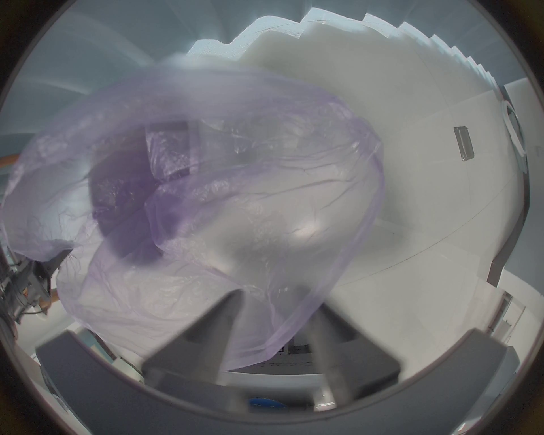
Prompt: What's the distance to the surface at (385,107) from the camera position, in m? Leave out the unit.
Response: 0.23

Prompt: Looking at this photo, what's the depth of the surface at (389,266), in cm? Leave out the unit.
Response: 25

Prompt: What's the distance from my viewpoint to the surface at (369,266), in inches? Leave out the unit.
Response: 10

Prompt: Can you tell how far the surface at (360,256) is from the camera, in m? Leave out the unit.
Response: 0.25

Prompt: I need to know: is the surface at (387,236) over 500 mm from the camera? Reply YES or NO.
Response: NO

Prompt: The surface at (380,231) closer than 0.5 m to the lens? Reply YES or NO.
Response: YES

